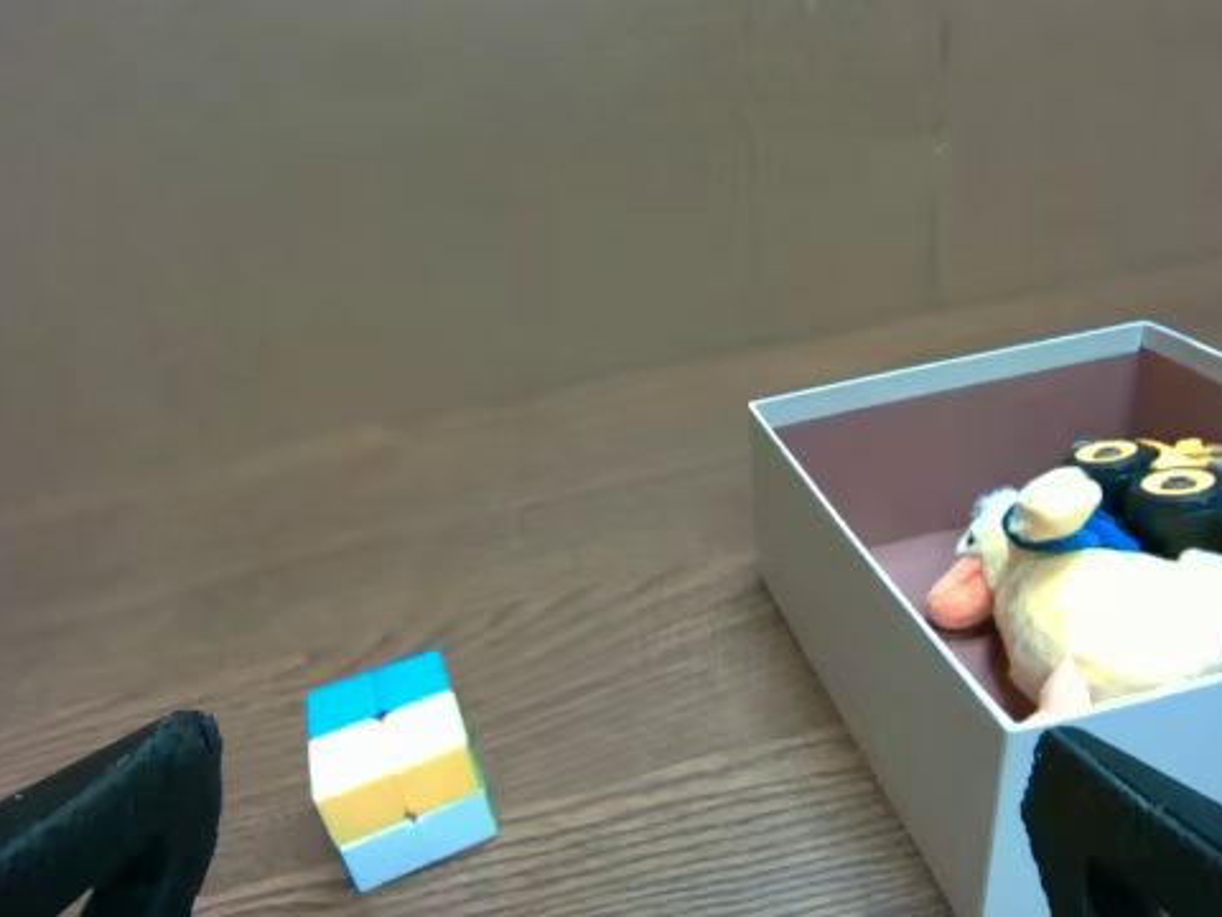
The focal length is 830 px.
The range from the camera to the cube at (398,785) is 26 cm.
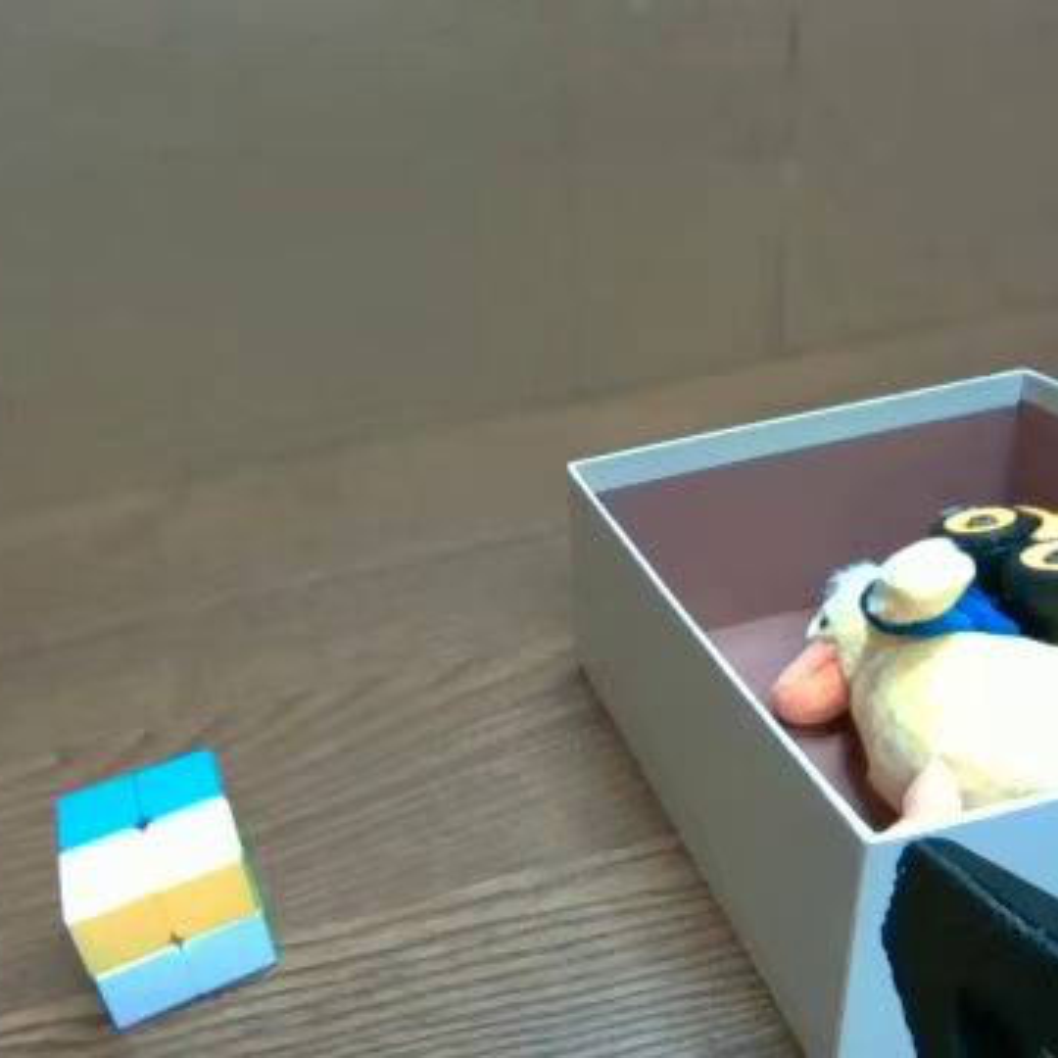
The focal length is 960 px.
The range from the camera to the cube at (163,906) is 26 cm.
